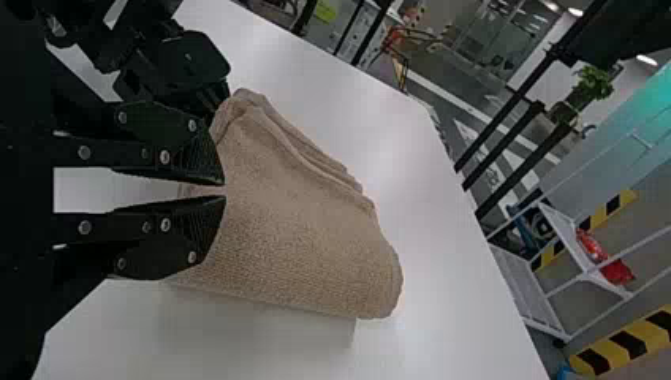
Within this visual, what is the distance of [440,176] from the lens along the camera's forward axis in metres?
0.61

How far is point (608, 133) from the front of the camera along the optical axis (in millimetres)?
2155

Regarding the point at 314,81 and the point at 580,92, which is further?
the point at 580,92

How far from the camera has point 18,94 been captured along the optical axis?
0.10 meters

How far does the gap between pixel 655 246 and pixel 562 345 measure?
0.69 meters

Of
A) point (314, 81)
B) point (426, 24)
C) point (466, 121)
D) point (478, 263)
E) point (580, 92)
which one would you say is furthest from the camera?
point (580, 92)

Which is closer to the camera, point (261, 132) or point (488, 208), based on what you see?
point (261, 132)

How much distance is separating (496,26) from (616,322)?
22.487ft

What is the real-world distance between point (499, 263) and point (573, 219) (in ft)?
1.88

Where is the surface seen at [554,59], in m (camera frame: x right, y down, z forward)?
(1.126, -0.680, 1.792)

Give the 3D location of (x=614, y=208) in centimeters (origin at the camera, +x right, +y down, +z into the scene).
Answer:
(155.6, 11.2, 193.2)

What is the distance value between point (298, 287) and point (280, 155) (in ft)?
0.39

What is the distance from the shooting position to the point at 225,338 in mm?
226

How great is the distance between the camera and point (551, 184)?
2384 mm

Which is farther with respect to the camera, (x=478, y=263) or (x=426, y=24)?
(x=426, y=24)

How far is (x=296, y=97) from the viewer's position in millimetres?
564

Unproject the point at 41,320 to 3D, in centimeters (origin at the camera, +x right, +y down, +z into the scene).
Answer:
(-8.7, 3.9, 9.9)

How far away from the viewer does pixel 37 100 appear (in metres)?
0.10

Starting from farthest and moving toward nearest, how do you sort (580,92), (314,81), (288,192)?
(580,92) → (314,81) → (288,192)

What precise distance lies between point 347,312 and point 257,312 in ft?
0.22

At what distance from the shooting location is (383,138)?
615mm

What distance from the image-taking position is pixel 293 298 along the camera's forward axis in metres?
0.24

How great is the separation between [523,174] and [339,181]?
6.566 feet
